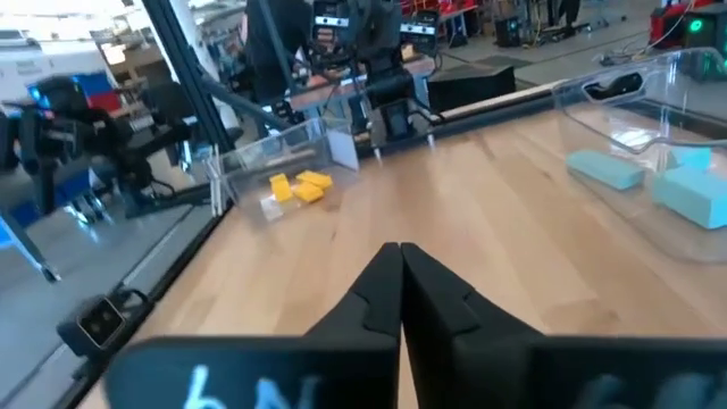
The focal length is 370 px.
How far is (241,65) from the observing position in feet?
6.573

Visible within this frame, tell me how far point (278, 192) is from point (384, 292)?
608 millimetres

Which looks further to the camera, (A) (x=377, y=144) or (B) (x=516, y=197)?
(A) (x=377, y=144)

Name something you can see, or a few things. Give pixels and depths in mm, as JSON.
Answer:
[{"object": "mint-green blocks", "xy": [615, 170], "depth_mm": 424}, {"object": "yellow blocks", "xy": [299, 189], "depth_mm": 651}]

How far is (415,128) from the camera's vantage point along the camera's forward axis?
73.8 cm

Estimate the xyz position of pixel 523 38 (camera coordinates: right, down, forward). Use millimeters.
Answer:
(2435, -2483, 5530)

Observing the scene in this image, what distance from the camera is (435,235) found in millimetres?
424

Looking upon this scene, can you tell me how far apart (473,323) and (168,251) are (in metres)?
0.627

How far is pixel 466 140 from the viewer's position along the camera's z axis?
26.78 inches

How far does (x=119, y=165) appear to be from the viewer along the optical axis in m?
0.764

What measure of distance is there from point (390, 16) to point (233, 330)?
0.443 metres

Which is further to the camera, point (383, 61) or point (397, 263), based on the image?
point (383, 61)

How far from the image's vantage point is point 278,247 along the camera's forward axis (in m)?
0.507

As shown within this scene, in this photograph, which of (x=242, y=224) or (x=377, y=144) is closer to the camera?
(x=242, y=224)

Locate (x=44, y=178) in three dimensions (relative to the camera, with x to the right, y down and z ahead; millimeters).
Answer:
(-528, -39, 608)

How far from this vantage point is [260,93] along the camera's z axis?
2051 millimetres

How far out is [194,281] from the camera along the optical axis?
1.579ft

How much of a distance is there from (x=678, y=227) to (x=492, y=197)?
7.36 inches
